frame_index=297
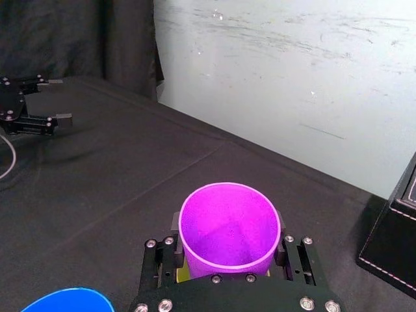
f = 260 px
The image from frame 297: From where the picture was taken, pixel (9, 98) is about 32cm away.
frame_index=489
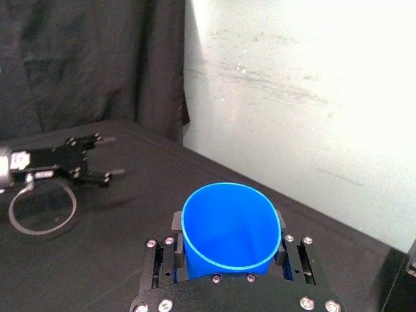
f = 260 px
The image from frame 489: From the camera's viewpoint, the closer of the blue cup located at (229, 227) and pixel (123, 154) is the blue cup located at (229, 227).
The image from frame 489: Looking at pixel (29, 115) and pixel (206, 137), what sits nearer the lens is pixel (29, 115).
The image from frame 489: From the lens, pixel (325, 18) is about 62cm away.
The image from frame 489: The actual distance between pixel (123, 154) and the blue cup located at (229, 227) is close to 52cm.
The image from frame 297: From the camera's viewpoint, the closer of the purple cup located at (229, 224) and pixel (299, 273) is pixel (299, 273).
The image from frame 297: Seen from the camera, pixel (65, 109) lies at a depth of 58cm.
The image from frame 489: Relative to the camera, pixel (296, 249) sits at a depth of 15cm.
